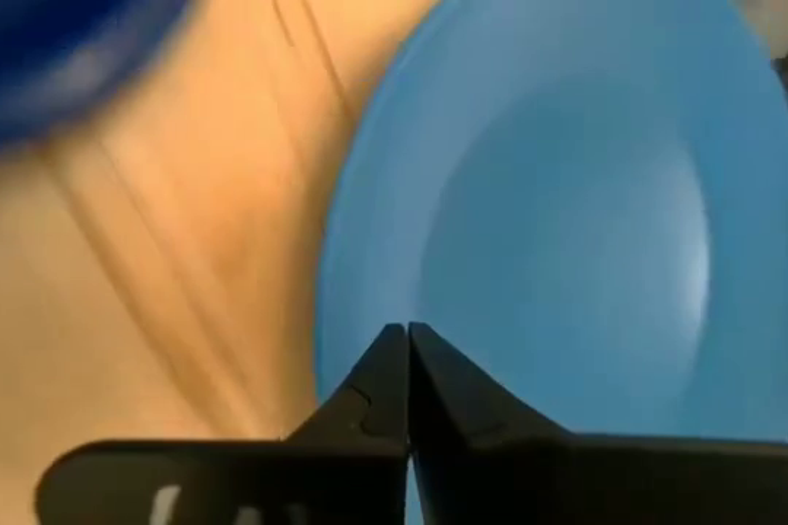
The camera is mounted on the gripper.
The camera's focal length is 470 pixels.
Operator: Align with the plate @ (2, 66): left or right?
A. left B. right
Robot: A.
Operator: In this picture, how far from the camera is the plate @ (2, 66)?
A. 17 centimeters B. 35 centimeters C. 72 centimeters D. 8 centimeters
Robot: D.
